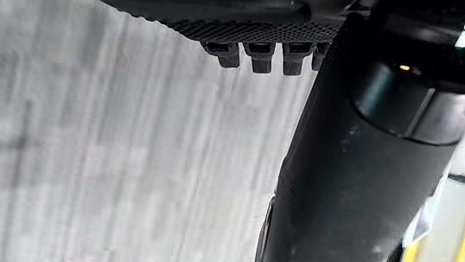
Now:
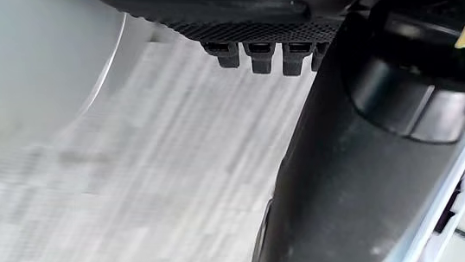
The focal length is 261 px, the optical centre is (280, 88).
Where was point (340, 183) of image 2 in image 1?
on the gripper
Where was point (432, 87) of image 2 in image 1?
on the gripper
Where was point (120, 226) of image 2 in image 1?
[173, 253]
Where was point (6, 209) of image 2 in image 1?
out of view
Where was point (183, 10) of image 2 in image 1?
on the gripper
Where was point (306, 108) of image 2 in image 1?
on the gripper
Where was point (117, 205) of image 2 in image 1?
[168, 238]
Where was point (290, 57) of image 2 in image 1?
on the gripper
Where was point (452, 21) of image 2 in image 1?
on the gripper
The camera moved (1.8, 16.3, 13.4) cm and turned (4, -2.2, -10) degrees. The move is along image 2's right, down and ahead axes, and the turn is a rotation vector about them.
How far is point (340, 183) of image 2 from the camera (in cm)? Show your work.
Same point in image 1: it moves with the camera, so can't triangulate
Depth ≈ 6.5 cm
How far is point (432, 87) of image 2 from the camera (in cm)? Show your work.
Same point in image 1: it moves with the camera, so can't triangulate
Depth ≈ 5.2 cm
